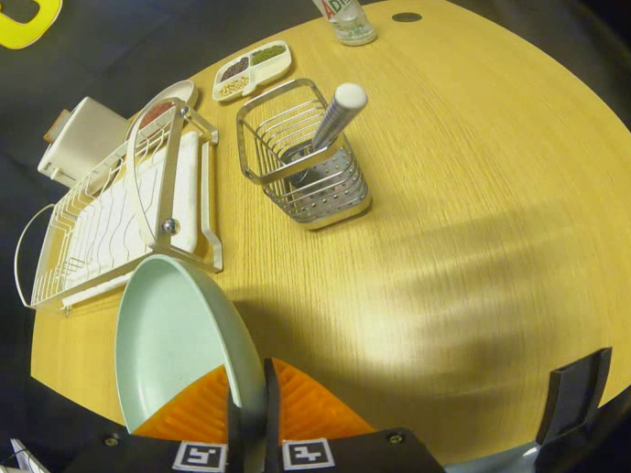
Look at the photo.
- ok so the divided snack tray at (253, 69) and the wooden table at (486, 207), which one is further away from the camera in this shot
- the divided snack tray
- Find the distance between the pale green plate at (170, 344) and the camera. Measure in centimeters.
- 19 centimeters
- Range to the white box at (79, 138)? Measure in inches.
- 17 inches
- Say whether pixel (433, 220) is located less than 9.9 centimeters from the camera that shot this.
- no
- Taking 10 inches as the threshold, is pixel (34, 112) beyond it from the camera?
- yes
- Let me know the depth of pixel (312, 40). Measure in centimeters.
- 44 centimeters
